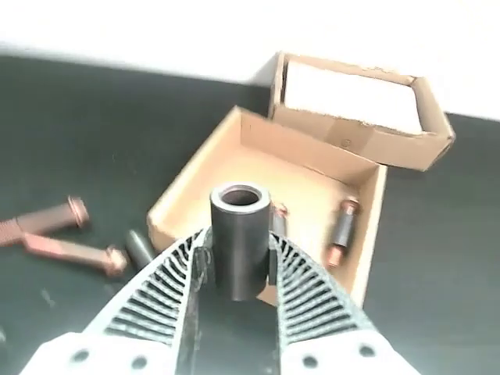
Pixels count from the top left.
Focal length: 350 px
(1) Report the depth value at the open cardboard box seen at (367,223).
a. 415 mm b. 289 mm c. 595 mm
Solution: b
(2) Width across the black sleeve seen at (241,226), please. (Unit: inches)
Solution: 0.7 in
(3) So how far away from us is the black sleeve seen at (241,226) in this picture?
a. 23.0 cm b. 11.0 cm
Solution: b
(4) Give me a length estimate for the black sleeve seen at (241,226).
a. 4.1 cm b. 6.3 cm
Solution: a
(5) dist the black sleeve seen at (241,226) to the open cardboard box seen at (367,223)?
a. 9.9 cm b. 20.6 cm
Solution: b
